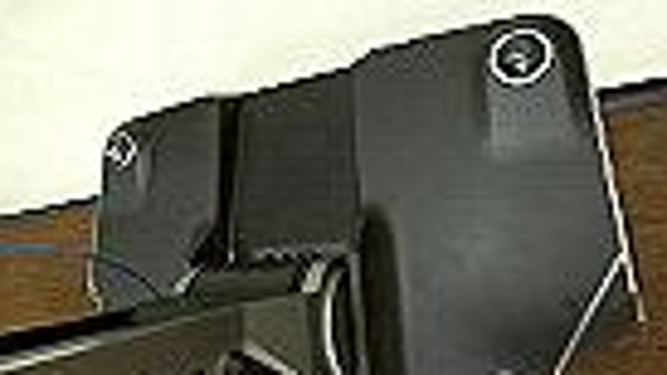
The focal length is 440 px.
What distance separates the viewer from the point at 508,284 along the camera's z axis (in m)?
0.417

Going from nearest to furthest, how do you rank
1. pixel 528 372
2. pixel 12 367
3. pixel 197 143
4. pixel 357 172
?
pixel 12 367
pixel 528 372
pixel 357 172
pixel 197 143

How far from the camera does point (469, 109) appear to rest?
0.461 metres

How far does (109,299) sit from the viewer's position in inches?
23.67

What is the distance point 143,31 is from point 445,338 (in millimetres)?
914

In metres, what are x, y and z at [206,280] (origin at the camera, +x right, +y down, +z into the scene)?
(-0.127, 0.093, 0.431)

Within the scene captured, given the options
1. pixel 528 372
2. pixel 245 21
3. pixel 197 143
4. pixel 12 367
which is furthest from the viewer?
pixel 245 21

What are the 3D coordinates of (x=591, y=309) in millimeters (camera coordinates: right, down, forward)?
(217, 103, 385)

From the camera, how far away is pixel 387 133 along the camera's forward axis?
48.3cm

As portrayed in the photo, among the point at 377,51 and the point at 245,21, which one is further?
the point at 245,21

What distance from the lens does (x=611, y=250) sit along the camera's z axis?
1.295 feet

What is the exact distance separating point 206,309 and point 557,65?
1.305ft

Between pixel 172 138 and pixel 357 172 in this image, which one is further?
pixel 172 138

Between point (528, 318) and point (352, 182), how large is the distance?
0.744 feet

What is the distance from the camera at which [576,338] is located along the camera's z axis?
0.385 metres

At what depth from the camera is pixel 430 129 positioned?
0.470 metres

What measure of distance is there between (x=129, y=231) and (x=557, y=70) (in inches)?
22.40

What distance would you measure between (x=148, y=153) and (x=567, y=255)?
542 millimetres

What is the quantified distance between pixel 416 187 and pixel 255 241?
221mm

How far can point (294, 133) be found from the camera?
584 millimetres

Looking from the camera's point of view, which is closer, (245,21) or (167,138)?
(167,138)

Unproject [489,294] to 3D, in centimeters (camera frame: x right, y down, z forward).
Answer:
(14.5, 10.0, 42.0)

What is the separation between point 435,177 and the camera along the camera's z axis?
45.8 centimetres
